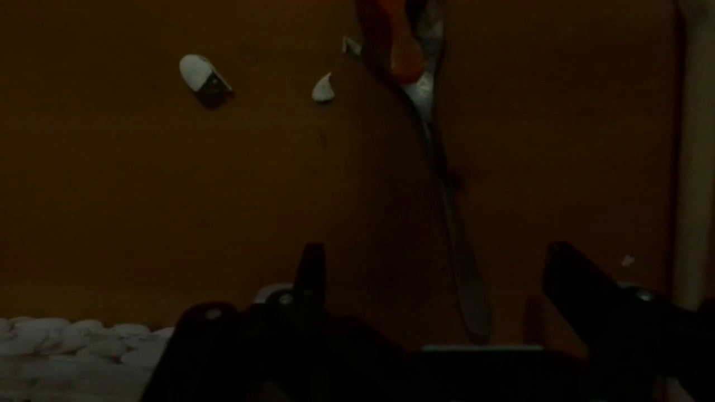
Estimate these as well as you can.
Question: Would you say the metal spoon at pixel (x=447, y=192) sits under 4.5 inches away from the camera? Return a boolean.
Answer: false

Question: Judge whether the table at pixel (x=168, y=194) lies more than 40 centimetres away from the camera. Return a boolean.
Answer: false

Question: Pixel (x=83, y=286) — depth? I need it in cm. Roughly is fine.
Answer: 19 centimetres

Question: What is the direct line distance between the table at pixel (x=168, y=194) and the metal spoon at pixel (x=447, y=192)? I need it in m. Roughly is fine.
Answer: 0.12 metres

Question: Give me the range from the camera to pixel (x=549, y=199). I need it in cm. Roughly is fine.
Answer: 18 centimetres

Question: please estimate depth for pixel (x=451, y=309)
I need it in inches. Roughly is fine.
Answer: 8 inches

